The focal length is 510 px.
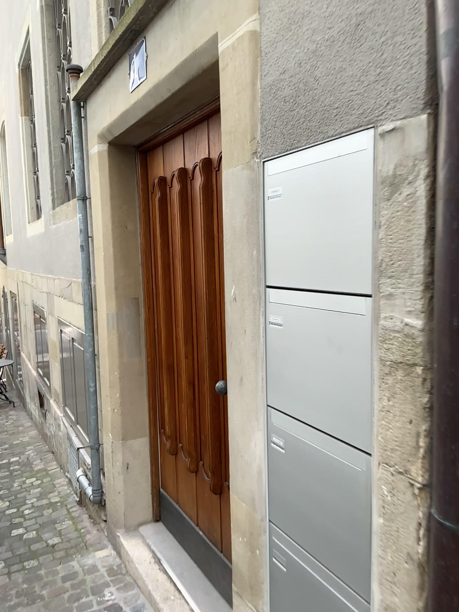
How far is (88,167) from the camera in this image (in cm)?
281

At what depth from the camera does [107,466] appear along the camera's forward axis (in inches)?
116

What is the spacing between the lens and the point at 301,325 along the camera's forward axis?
1202 mm

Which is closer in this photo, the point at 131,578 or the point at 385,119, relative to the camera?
the point at 385,119

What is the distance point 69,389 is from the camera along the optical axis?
15.0ft

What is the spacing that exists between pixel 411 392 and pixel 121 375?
2.14m

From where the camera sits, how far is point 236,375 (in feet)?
4.83

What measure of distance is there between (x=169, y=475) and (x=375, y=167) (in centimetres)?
227

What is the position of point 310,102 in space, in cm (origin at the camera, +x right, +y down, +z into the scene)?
(17, -44, 111)

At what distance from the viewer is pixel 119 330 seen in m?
2.82

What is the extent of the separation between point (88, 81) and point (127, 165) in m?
0.45

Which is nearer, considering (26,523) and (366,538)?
(366,538)

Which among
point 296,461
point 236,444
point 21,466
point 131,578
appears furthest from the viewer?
point 21,466

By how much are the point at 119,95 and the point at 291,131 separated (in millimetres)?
1394

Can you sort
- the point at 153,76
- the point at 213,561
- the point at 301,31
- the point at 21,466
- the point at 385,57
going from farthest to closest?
the point at 21,466
the point at 213,561
the point at 153,76
the point at 301,31
the point at 385,57

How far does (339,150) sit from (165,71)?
1.03 meters

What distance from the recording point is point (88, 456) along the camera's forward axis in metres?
3.38

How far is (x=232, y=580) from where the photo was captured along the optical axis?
5.35ft

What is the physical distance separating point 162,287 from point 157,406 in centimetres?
68

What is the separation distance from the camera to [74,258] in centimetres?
406

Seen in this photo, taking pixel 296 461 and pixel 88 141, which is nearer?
pixel 296 461

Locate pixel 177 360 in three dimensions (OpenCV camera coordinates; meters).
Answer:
(-0.26, 0.28, 2.53)

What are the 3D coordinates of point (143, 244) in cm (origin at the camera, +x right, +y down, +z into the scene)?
(-46, -32, 273)
